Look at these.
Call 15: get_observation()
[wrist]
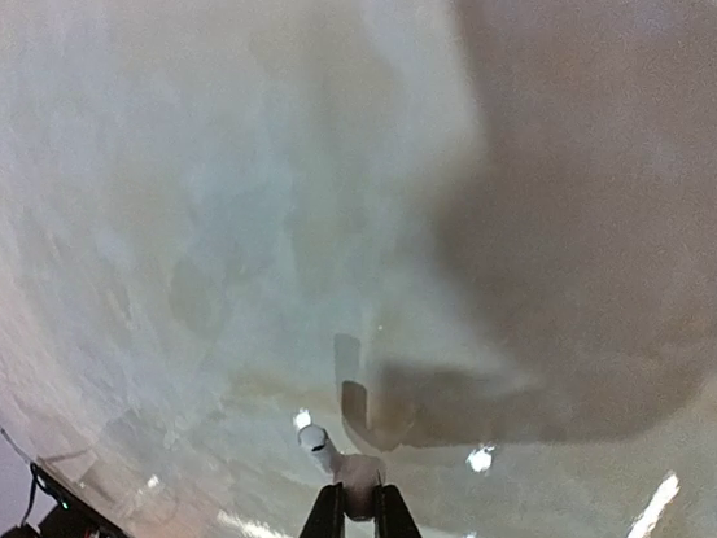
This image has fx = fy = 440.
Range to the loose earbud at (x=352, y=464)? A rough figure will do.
Roughly 9 centimeters.

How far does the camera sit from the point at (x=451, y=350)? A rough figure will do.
8 centimeters.

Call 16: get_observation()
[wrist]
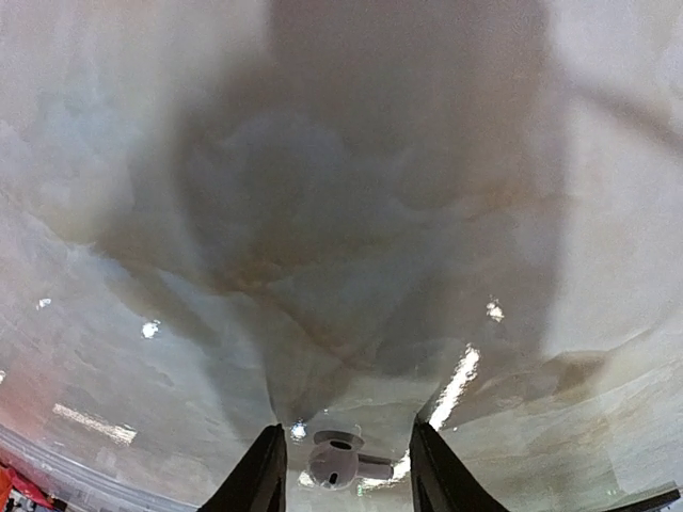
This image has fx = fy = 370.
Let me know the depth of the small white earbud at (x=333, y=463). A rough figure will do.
The small white earbud at (x=333, y=463) sits about 10 centimeters away.

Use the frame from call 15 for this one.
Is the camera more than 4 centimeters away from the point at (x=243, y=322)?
Yes

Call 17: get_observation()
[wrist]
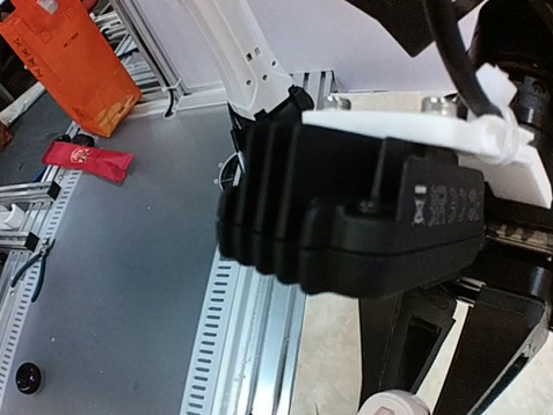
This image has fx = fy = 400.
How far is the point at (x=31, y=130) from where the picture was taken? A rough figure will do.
253 centimeters, roughly.

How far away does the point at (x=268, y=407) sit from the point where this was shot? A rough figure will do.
39 centimeters from the camera.

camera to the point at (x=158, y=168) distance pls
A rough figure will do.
Looks like 64 centimeters.

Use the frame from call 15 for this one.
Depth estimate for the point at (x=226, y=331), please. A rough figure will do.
Somewhere near 11 centimeters.

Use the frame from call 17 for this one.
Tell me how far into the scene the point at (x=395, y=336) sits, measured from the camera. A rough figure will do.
It's 13 centimeters away.

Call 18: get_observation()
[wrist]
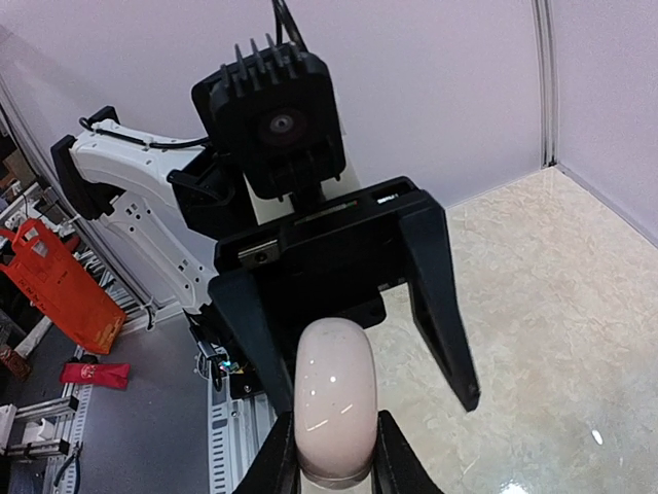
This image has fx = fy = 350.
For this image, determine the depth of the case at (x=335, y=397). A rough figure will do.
Roughly 8 centimeters from the viewpoint.

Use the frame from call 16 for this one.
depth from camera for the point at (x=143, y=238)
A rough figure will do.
Looks like 6 centimeters.

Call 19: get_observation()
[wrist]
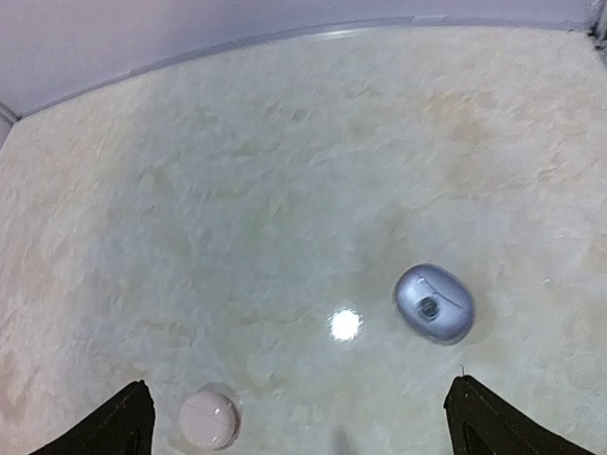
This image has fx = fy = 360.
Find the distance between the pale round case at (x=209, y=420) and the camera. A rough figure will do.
It's 27 centimeters away.

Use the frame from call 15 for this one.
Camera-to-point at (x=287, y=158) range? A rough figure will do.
Approximately 8 centimeters.

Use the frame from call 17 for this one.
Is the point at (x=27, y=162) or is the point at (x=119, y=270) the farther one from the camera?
Farther: the point at (x=27, y=162)

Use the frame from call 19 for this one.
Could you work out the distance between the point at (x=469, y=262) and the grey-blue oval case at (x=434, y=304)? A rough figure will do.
Around 6 centimeters, point to point.

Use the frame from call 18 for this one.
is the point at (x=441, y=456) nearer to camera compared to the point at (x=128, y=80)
Yes

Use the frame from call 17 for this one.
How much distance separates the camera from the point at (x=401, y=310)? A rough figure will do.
12 centimeters, roughly.

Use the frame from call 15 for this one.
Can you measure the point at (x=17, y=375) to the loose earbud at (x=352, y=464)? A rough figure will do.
28 centimeters

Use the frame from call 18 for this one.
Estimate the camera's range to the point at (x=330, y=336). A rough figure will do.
That's 9 centimeters.

